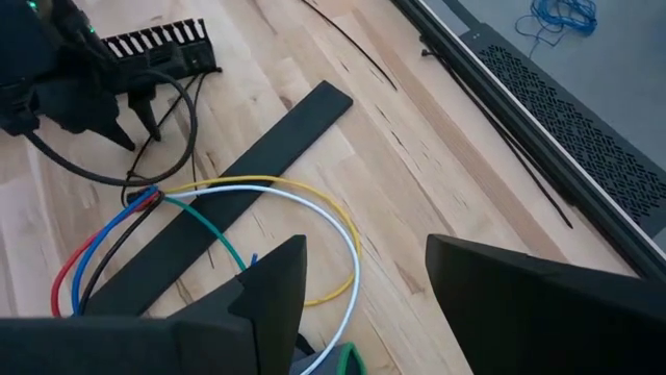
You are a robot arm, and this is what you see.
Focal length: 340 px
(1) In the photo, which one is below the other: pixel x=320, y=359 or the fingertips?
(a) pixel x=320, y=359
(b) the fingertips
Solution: (a) pixel x=320, y=359
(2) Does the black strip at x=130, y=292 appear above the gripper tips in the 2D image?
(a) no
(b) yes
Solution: (a) no
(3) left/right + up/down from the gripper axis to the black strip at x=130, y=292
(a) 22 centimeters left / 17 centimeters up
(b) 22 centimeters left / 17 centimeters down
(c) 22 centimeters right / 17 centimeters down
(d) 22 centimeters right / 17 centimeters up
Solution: (b) 22 centimeters left / 17 centimeters down
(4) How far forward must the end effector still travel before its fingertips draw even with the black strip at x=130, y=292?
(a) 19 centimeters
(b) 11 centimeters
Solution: (a) 19 centimeters
